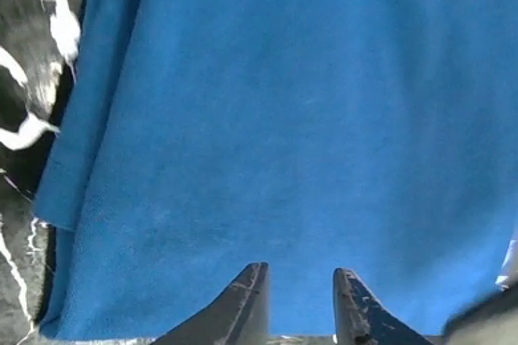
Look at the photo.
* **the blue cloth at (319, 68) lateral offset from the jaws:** right by 0.6 cm
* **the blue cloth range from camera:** 20.2 cm
